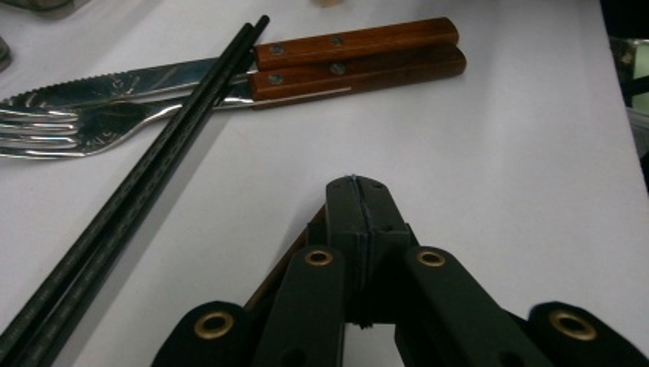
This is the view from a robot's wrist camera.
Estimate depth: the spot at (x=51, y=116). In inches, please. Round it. Around 5 inches.
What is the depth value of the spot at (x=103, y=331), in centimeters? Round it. 9 centimeters.
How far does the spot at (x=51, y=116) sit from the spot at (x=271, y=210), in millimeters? My estimate is 90 millimeters.
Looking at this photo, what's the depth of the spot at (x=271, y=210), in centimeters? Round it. Looks like 11 centimeters.
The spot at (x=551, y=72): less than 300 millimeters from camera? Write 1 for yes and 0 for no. 1
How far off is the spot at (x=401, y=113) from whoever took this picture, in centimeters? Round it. That's 14 centimeters.
